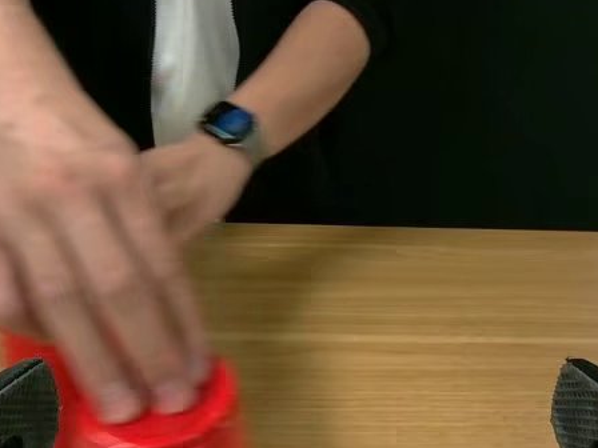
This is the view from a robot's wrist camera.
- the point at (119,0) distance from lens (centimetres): 55
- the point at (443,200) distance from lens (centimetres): 97
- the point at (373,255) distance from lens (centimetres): 58
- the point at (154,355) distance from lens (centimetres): 21
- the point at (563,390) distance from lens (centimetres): 9
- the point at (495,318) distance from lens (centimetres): 47
